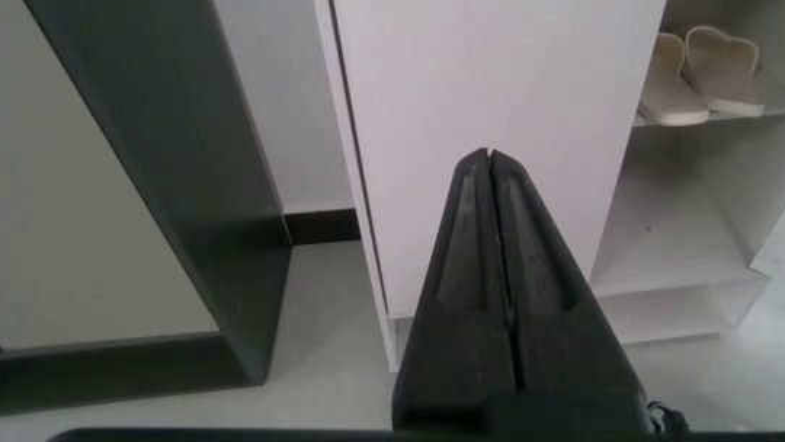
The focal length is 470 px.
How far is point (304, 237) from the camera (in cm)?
83.1
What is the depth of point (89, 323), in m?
0.515
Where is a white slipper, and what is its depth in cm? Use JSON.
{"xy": [721, 55], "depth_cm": 55.3}
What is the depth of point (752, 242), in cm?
59.4
